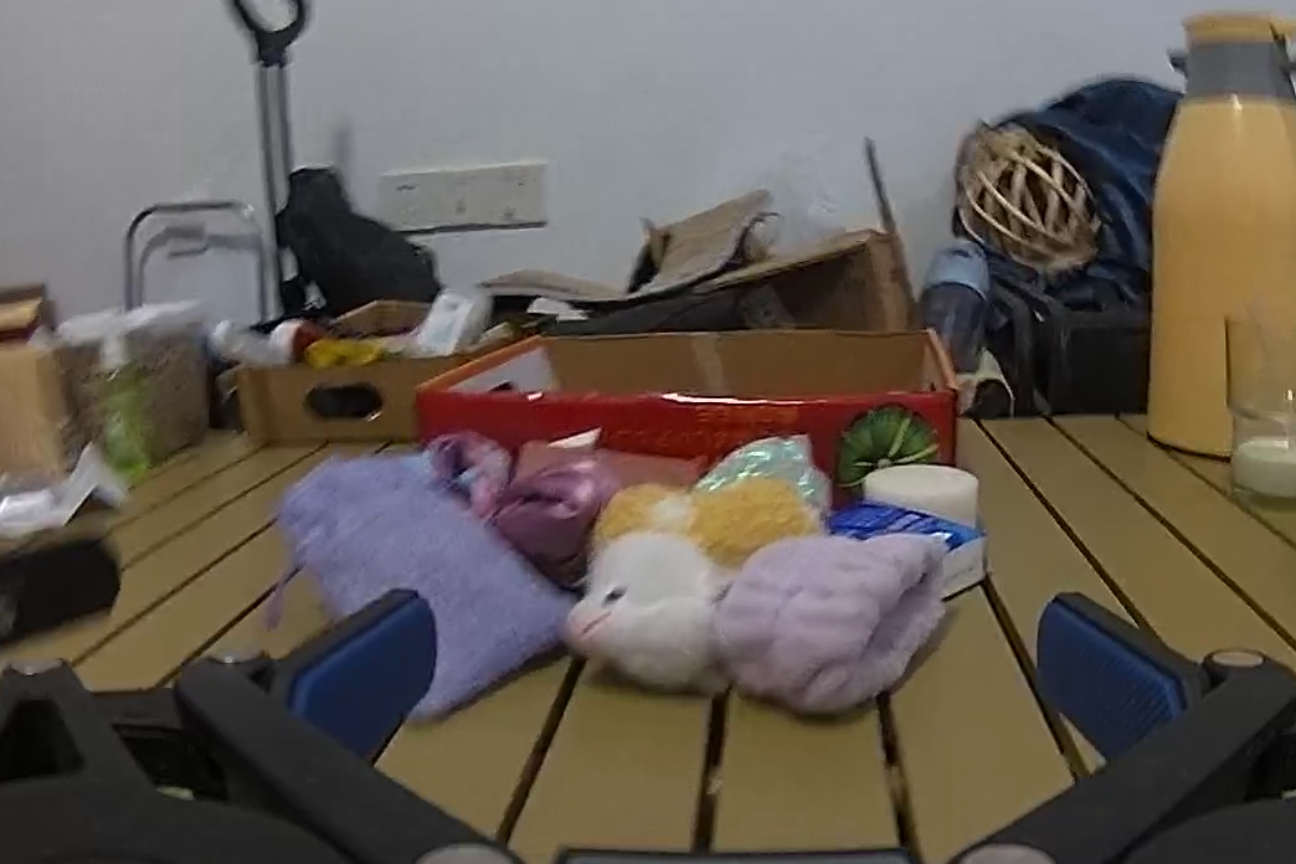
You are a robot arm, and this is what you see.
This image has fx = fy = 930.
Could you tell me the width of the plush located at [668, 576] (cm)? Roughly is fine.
~5 cm

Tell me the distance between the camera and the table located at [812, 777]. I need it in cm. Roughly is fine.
~27 cm

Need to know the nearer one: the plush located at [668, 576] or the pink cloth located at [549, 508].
The plush

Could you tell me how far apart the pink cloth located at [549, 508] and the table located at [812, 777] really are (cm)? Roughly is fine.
~18 cm

